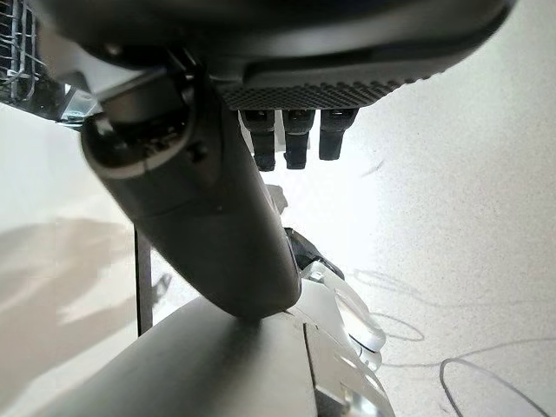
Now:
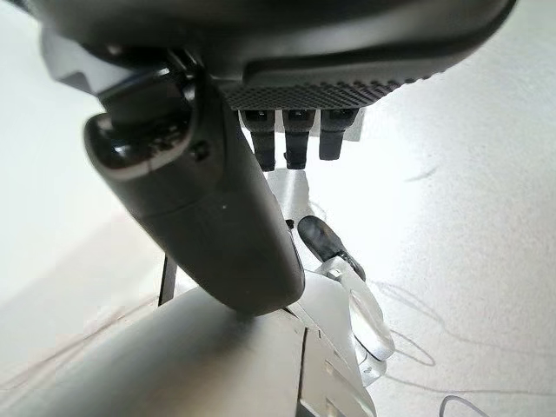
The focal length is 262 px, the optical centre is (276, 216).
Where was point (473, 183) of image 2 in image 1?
[418, 167]
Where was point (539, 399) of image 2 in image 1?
[527, 351]
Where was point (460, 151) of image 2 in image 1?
[400, 141]
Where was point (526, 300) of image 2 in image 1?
[489, 262]
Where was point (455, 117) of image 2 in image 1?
[389, 112]
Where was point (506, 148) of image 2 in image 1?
[438, 131]
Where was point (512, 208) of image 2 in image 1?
[456, 182]
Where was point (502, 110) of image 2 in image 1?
[426, 99]
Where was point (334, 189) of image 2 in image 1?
[297, 198]
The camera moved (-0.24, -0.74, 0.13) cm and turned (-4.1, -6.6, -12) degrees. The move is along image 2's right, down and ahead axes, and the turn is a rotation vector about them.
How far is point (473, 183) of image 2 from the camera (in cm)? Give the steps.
In image 1: (418, 167)
Lens distortion: small
Corrected for the turn = (418, 167) rotated by (4.1, 6.6, 12) degrees = (472, 180)
Parallax in y = 180 − 183 = -3 px, too small to triangulate
Estimated depth ≈ 60.8 cm
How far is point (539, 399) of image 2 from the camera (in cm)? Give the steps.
In image 1: (527, 351)
Lens distortion: too large to triangulate
Estimated depth ≈ 57.6 cm
